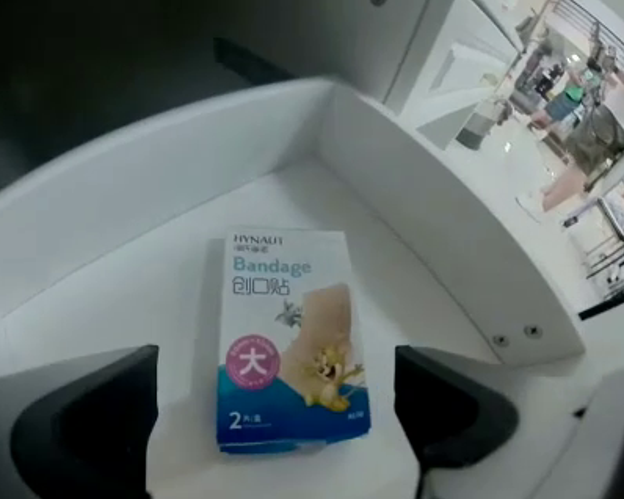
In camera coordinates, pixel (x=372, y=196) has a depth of 241 millimeters.
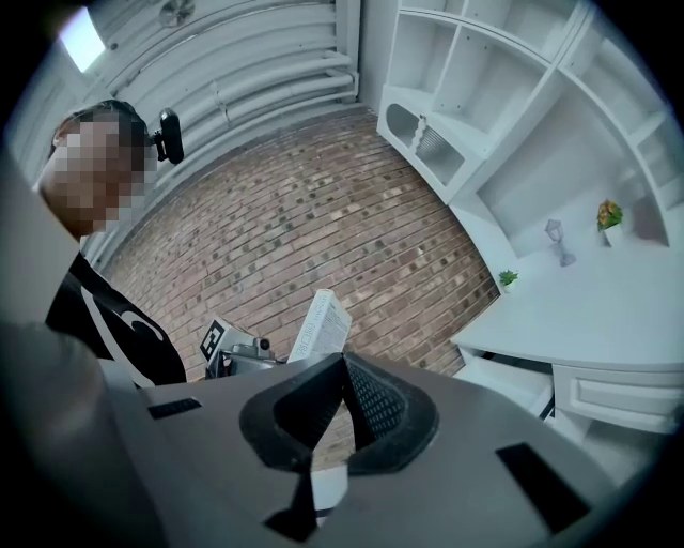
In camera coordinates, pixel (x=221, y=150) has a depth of 956 millimeters.
